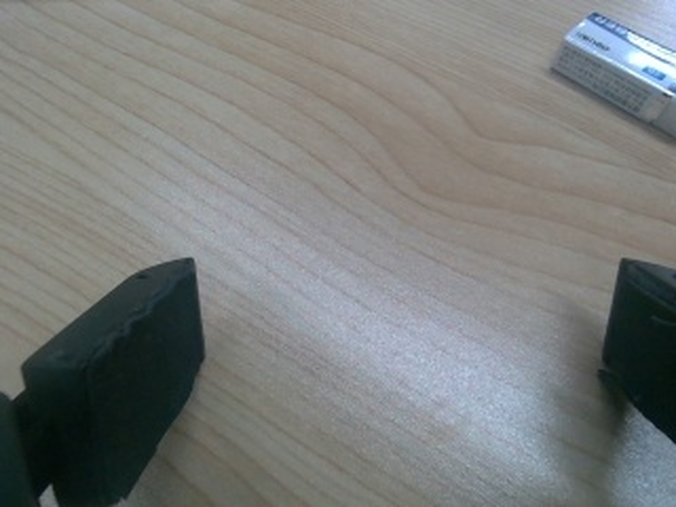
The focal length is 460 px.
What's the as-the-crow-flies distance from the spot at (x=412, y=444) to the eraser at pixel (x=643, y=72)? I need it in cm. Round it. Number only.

11

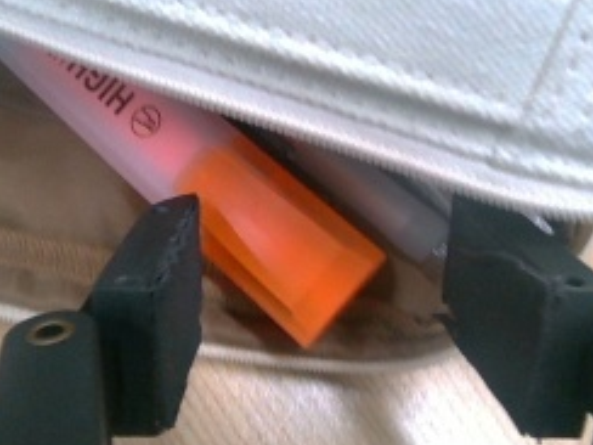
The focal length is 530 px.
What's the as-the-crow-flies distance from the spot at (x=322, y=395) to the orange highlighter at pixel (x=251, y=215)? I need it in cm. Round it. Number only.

5

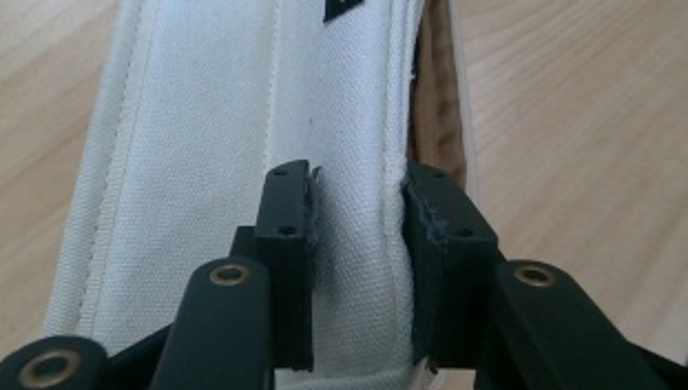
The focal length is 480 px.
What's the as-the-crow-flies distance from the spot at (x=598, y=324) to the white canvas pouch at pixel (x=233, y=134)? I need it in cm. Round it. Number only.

13

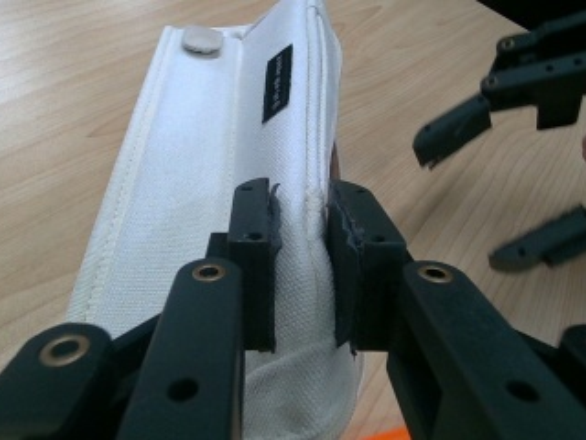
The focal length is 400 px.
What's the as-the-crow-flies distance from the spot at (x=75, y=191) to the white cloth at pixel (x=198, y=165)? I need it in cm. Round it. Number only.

6

